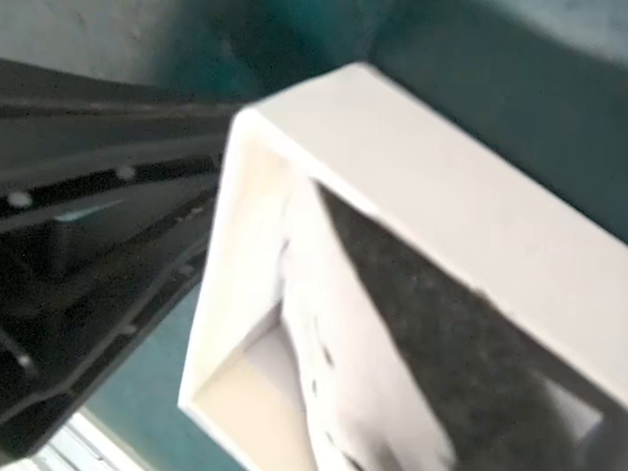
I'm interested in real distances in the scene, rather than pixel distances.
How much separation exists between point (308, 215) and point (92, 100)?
4.4cm

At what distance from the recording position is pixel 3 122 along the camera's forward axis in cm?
9.8

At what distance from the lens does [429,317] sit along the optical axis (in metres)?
0.077

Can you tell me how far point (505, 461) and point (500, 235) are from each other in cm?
2.8

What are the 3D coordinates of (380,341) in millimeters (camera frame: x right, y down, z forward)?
(9, 13, 78)

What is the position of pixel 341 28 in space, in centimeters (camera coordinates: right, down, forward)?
(0.6, -3.6, 10.8)

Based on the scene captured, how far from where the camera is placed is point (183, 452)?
220mm

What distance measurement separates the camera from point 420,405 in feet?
0.243

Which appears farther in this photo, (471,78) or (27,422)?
(27,422)

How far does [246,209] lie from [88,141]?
2.7cm

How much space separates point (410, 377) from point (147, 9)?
0.343ft

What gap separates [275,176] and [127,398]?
160 millimetres

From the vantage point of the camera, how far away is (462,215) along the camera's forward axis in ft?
0.272

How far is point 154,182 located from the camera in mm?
106

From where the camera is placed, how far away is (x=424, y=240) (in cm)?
7.6

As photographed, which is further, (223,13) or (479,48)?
(223,13)

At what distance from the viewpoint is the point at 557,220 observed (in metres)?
0.090

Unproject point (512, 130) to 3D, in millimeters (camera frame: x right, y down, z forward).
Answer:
(34, -16, 95)

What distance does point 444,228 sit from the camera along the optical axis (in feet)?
0.260

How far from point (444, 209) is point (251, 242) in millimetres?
36
